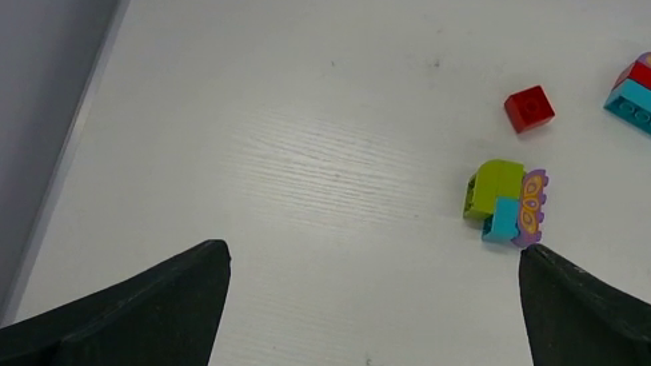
<question>When adding a border on one side to centre the small red plastic lego brick near (530, 111), which side gets the border, right or left?
[A] left
[B] right</question>
<answer>B</answer>
<question>When the small red plastic lego brick near (530, 111) is dragged toward the photo's centre, which side of it trails, right or left?
[A] left
[B] right</question>
<answer>B</answer>
